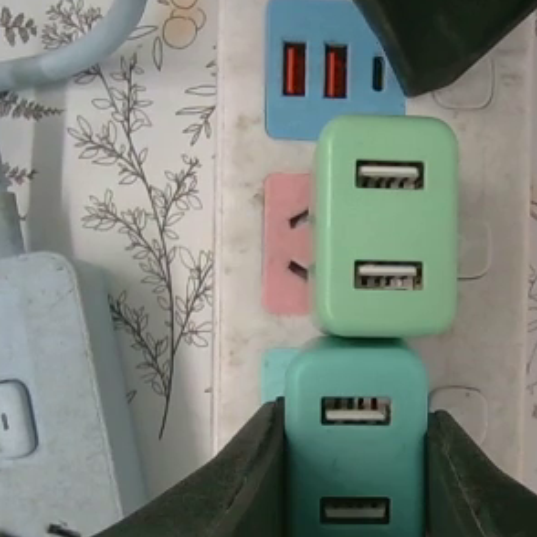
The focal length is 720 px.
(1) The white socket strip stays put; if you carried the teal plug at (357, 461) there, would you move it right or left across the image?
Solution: Right.
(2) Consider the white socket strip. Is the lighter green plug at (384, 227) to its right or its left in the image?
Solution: Left.
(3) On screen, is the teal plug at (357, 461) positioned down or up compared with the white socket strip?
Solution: Down.
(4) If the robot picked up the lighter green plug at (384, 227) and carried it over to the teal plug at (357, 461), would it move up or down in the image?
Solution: Down.
